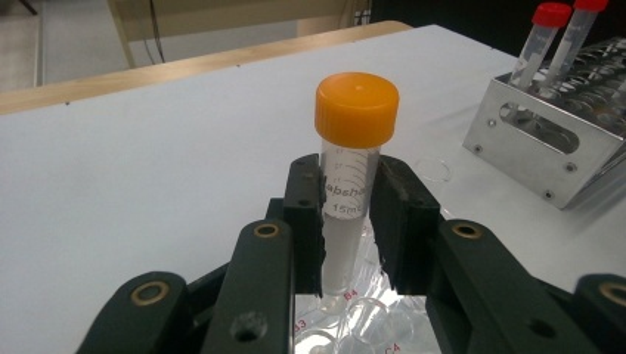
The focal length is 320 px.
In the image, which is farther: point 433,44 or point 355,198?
point 433,44

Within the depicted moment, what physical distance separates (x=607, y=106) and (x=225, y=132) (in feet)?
1.066

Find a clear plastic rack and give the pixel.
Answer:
(355,328)

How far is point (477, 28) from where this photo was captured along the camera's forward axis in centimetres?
110.8

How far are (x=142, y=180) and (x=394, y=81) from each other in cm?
32.2

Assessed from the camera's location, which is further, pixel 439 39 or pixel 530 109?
pixel 439 39

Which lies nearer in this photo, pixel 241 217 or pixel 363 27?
pixel 241 217

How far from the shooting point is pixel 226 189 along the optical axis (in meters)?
0.264

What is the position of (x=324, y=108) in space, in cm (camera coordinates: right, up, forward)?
(0.3, 1.6, 7.4)

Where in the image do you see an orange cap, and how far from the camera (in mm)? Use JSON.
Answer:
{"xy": [358, 106], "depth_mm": 69}

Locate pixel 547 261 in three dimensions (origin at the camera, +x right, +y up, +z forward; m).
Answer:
(0.166, -0.060, 0.226)

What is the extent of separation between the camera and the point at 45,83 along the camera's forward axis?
1.768m

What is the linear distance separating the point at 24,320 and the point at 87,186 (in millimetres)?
110

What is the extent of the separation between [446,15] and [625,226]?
3.877 ft

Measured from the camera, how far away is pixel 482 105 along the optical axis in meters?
0.289

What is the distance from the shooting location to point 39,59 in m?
1.984

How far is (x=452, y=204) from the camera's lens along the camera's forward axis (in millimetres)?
264

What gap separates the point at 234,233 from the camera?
9.14 inches

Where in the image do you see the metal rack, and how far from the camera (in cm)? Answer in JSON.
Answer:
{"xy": [544, 158], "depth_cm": 26.0}

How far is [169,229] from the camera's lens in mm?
232
